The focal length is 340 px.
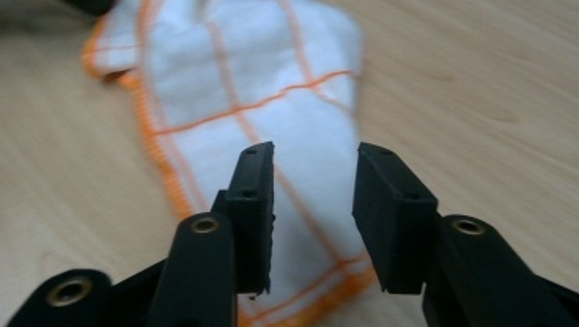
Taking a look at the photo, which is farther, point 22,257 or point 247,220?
point 22,257

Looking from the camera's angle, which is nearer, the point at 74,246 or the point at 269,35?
the point at 74,246

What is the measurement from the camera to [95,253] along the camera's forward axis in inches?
5.23

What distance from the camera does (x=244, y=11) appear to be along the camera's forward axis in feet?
0.600

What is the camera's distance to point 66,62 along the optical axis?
19.1 centimetres

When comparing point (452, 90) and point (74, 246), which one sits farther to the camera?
point (452, 90)

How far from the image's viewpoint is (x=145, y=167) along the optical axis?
157 millimetres

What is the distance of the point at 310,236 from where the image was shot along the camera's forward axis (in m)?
0.130

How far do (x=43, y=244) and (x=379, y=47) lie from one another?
212mm

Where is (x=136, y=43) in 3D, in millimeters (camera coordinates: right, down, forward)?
(-84, -66, 182)

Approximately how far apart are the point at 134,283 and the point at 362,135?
0.141m

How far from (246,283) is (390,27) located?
0.220m

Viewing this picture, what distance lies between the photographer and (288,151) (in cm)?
16.0

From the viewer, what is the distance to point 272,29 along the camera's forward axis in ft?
0.584

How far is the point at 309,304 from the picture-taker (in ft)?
0.419

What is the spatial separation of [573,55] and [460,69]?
0.305ft

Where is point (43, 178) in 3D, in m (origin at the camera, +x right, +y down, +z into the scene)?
(-0.110, 0.007, 0.148)
